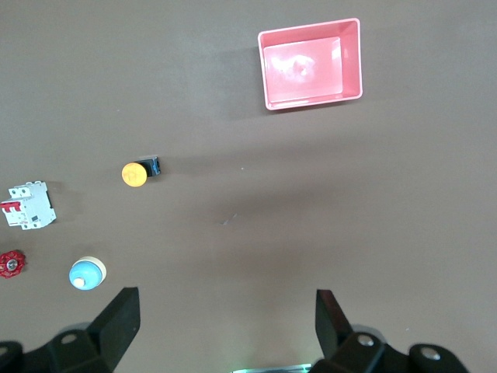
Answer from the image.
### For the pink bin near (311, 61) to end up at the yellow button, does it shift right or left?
left

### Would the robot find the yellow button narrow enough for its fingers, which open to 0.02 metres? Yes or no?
no

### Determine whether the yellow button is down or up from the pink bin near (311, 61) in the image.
down

